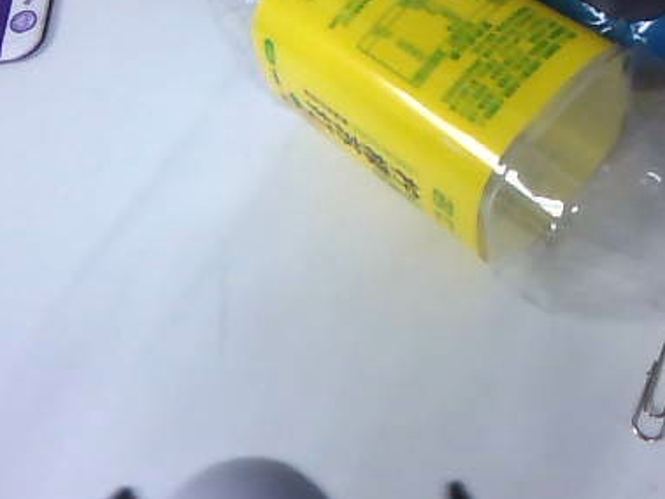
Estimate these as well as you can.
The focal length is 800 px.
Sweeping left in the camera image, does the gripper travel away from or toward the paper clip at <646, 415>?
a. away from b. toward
a.
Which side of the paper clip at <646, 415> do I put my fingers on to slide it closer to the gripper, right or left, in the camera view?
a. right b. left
a.
